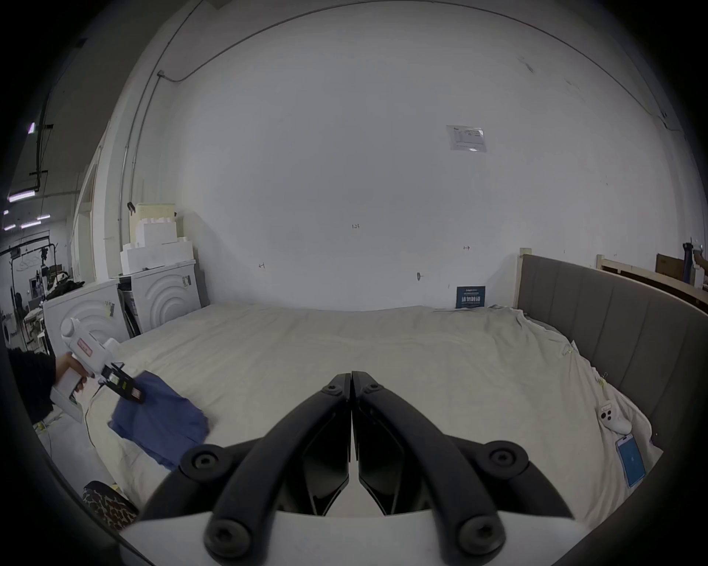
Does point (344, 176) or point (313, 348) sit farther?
point (344, 176)

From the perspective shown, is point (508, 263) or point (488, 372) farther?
point (508, 263)

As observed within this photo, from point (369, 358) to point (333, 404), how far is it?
24.24 inches

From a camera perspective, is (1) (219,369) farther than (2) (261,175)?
No

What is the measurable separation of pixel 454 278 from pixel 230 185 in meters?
1.594

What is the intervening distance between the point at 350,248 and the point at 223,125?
1.456m

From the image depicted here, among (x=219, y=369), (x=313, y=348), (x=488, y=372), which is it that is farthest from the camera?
(x=313, y=348)

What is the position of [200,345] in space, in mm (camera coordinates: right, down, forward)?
(-659, 263, 712)

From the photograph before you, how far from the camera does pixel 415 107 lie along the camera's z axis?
0.892 meters

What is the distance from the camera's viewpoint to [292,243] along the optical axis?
1213 mm

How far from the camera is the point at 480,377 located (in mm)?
477

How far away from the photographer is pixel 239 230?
4.179 ft

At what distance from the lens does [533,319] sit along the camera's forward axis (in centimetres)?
72.6

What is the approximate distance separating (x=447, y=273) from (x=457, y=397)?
77.4cm

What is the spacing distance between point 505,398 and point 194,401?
814 millimetres

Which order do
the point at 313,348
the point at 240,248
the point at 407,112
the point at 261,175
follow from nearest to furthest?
the point at 313,348, the point at 407,112, the point at 261,175, the point at 240,248

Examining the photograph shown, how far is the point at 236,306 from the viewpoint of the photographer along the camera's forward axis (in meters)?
1.258

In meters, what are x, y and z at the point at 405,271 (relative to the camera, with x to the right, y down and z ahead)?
(0.281, -0.067, 1.120)

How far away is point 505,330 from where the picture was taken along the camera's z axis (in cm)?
69.4

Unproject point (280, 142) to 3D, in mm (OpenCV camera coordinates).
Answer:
(-469, -900, 1086)

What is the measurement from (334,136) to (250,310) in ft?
3.803

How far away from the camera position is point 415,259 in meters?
1.097

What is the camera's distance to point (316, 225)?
1163 mm
